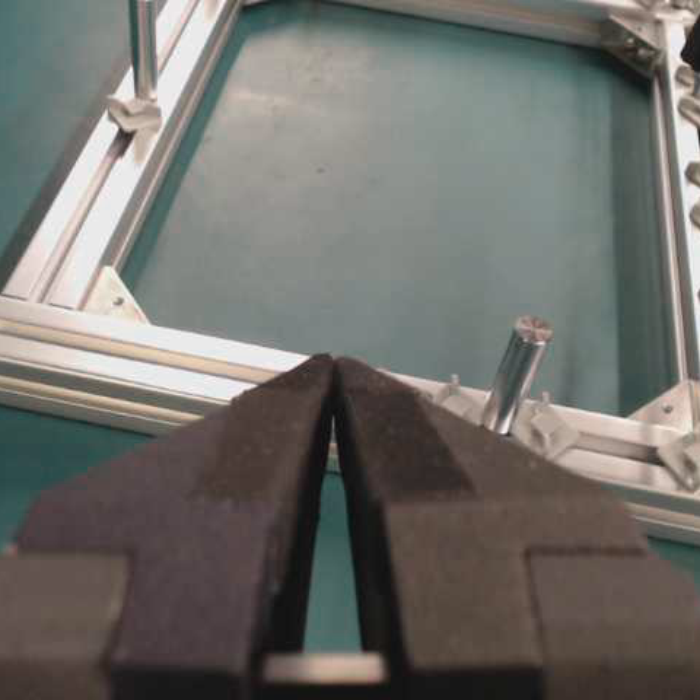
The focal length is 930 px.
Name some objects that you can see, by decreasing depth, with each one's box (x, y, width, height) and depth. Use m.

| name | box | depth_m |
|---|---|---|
| metal rod | [128, 0, 30, 101] | 0.430 |
| metal rod | [481, 316, 72, 119] | 0.297 |

